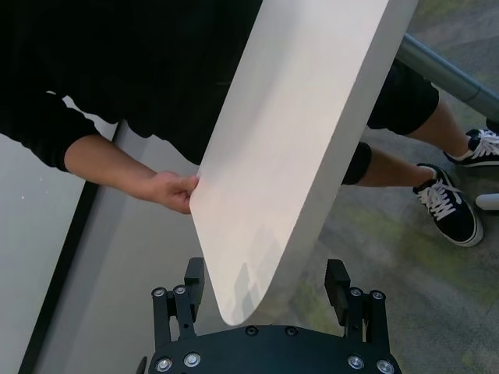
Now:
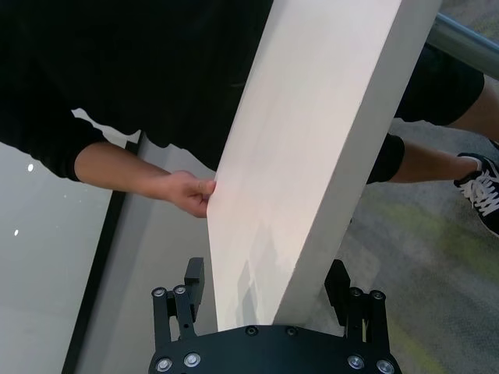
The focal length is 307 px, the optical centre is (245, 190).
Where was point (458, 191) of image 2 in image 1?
[416, 197]
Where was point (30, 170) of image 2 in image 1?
out of view
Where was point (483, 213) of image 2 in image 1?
[437, 218]
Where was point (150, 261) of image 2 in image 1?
[118, 263]
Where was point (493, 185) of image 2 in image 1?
[445, 193]
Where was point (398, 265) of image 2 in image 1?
[362, 267]
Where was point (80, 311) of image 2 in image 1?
[40, 315]
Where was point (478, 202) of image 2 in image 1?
[433, 208]
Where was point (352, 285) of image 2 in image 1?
on the gripper
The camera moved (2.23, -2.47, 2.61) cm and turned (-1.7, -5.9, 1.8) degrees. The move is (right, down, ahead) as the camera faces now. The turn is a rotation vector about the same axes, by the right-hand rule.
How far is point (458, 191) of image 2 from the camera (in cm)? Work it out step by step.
Match in image 1: (416, 197)
Lens distortion: small
With the camera's turn undone = (416, 197) rotated by (1.7, 5.9, -1.8) degrees = (460, 182)
Shift in y = 182 - 191 = -9 px, too small to triangulate
Depth ~ 94.5 cm
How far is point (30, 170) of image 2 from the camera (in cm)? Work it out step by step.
Match in image 1: out of view, so can't triangulate
Depth ~ 123.3 cm
